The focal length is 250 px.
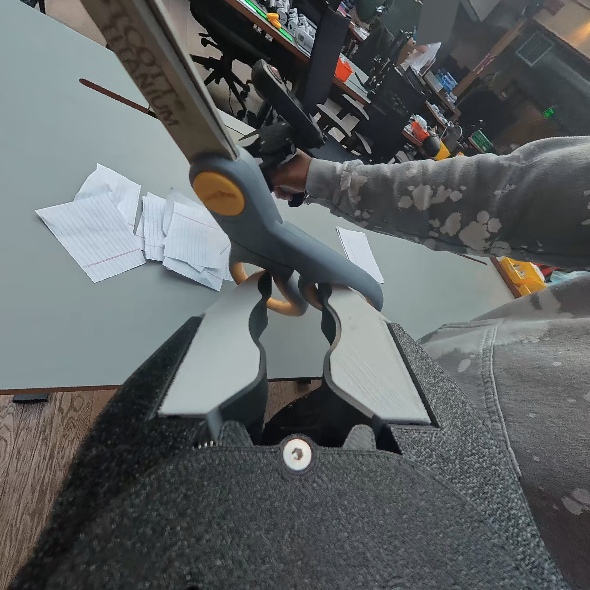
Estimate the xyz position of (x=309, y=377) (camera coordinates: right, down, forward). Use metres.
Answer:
(0.029, 0.159, 0.474)

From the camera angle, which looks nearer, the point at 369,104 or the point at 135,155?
the point at 135,155

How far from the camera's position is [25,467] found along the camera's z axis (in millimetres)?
708

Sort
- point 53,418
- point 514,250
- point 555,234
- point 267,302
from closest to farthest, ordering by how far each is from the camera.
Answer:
1. point 267,302
2. point 555,234
3. point 514,250
4. point 53,418

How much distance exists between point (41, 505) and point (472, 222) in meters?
1.233

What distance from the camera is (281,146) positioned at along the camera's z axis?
0.363 metres

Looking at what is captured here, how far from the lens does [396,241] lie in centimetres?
97.8

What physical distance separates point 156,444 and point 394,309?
760mm

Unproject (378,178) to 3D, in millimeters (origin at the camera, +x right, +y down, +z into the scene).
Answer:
(125, -174, 370)

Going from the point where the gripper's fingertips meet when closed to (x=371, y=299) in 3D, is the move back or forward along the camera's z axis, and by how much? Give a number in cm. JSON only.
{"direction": "back", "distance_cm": 3.5}

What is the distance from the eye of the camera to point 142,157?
491 millimetres

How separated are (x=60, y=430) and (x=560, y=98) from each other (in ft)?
27.242

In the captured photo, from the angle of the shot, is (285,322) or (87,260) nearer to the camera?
(87,260)

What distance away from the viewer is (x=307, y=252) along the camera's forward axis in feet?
0.340

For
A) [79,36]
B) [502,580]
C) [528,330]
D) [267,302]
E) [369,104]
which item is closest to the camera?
[502,580]

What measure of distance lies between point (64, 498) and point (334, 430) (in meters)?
0.461

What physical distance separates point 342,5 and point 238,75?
1.960 m

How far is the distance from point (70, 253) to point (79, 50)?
521mm

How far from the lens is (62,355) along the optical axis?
295 millimetres

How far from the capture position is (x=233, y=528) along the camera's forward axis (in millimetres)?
42

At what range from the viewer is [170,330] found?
1.227 feet

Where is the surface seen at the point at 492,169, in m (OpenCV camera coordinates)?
(0.259, -0.165, 0.324)

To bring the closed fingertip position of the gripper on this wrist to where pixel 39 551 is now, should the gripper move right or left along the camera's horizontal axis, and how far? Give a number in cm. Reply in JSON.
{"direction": "left", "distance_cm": 4.4}

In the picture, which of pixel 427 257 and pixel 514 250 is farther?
pixel 427 257

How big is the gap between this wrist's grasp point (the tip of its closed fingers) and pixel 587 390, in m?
0.204

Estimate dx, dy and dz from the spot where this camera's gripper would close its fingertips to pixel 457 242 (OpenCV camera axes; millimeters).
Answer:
(246, -66, 223)

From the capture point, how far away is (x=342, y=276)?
11.0cm
